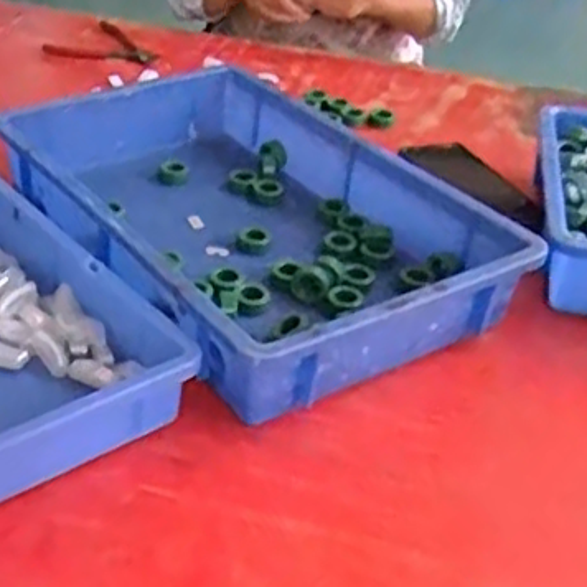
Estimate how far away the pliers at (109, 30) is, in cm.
126.8
